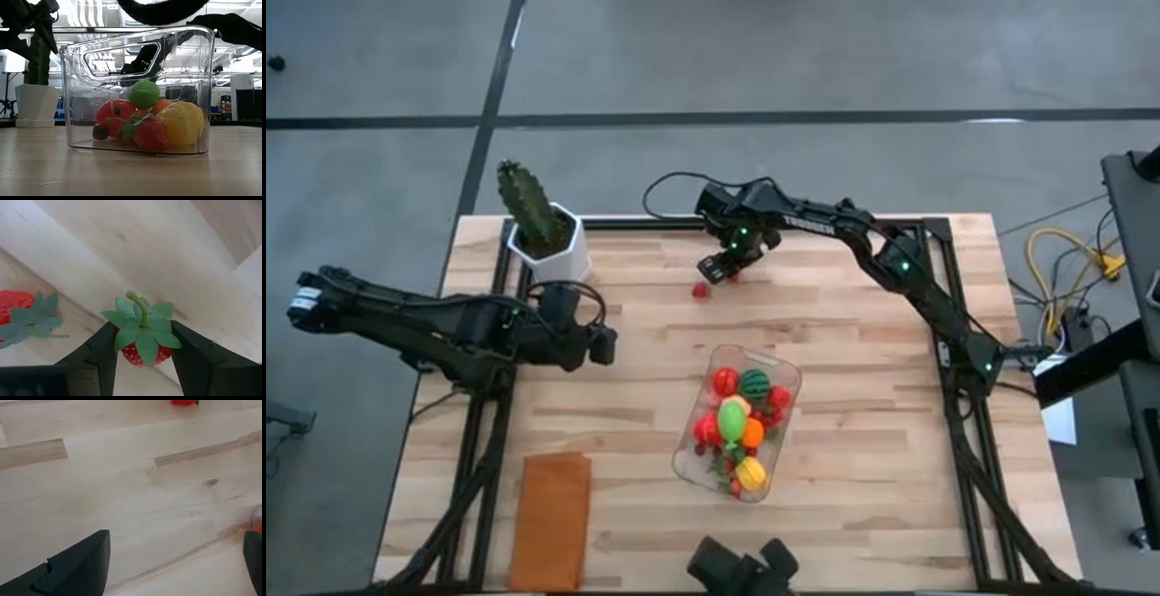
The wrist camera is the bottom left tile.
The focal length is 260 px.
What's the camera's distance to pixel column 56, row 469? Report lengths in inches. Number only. 10.8
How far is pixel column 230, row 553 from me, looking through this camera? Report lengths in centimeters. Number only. 31.0
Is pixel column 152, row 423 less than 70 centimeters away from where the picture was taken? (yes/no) Yes
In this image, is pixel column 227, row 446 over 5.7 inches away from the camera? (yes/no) Yes
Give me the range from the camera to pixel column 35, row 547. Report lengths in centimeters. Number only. 25.3
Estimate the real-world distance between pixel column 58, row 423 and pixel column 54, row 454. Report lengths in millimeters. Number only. 36
